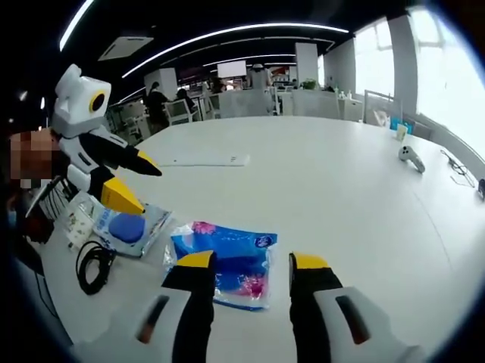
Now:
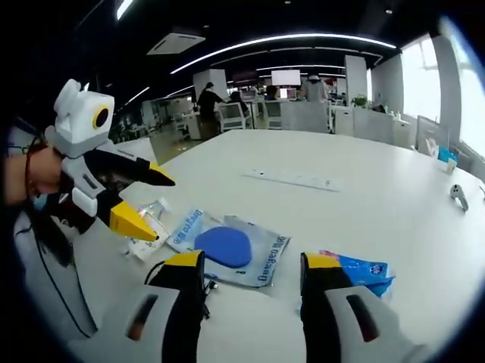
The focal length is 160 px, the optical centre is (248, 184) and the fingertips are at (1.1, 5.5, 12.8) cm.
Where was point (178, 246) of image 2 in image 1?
[99, 232]
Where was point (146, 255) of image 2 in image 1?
[79, 241]
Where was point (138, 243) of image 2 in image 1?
[72, 231]
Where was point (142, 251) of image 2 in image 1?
[75, 238]
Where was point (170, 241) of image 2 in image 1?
[94, 228]
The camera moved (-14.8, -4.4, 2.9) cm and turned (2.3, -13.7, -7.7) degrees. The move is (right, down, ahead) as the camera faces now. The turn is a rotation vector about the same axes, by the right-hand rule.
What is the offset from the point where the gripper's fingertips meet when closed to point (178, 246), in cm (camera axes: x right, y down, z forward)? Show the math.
Match in image 1: (99, 232)
Lens distortion: significant, but it mostly cancels in the depth
Corrected for the turn = (99, 232) rotated by (-2.3, 13.7, 7.7) degrees = (153, 216)
Parallax in y = 216 - 246 = -30 px
Pixels from centre = 216 - 184 = 32 px
Depth = (focal length × move down - pixels from centre × move ahead) / parallax = (160 × (-4.4) - 32 × 2.9) / (-30) = (-704 - 92.8) / (-30) = -796.8 / (-30) = 26.6 cm
Right of the camera ≈ -13.4 cm
Down from the camera ≈ 11.9 cm
From the fingertips = (right, down, depth) - fingertips = (-13.4, 11.9, 26.6) - (1.1, 5.5, 12.8) = (-14.5, 6.4, 13.8) cm
Between the fingers? no
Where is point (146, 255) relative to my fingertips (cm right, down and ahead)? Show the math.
Match in image 1: (79, 241)
Lens distortion: significant, but it mostly cancels in the depth
Corrected for the turn = (79, 241) rotated by (-2.3, 13.7, 7.7) degrees = (138, 220)
Parallax in y = 220 - 255 = -35 px
Pixels from centre = 220 - 184 = 36 px
Depth = (focal length × move down - pixels from centre × move ahead) / parallax = (160 × (-4.4) - 36 × 2.9) / (-35) = (-704 - 104.4) / (-35) = -808.4 / (-35) = 23.1 cm
Right of the camera ≈ -19.0 cm
Down from the camera ≈ 13.2 cm
From the fingertips = (right, down, depth) - fingertips = (-19.0, 13.2, 23.1) - (1.1, 5.5, 12.8) = (-20.1, 7.7, 10.3) cm
Between the fingers? no
